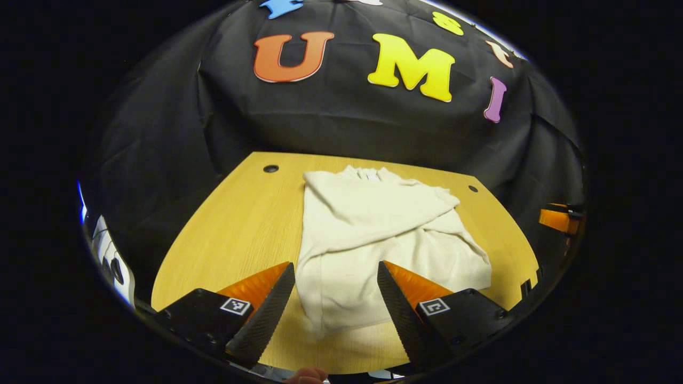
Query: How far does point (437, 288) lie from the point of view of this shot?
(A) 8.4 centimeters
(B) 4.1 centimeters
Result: A
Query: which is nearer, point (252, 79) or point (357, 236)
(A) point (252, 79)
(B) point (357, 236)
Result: B
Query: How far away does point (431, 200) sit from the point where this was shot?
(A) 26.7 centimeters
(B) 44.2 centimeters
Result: B
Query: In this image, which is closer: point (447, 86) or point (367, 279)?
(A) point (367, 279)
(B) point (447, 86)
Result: A
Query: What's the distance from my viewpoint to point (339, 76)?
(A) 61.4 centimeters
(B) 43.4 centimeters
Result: B
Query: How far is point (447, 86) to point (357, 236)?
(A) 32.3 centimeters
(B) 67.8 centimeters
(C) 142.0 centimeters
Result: B
